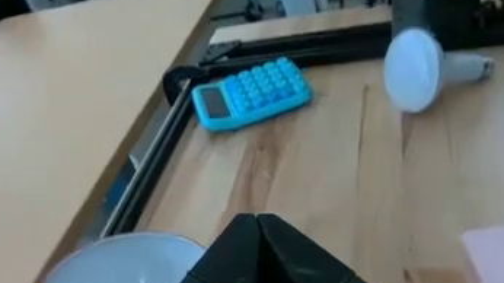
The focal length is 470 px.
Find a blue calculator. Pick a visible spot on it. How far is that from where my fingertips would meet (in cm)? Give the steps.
Where the fingertips would meet: at (257, 234), depth ~ 11.0 cm
Blue calculator: at (251, 94), depth ~ 63.8 cm
Ahead = object depth - fingertip depth = 63.8 - 11.0 = 52.8 cm
Right of the fingertips ~ 4.0 cm
Down from the fingertips ~ -9.7 cm
Total distance = sqrt(ahead**2 + right**2 + down**2) = sqrt(52.8**2 + 4.0**2 + (-9.7)**2) = 53.8 cm
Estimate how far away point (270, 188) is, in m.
0.53
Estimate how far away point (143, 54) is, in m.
0.90
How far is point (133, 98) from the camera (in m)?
0.78
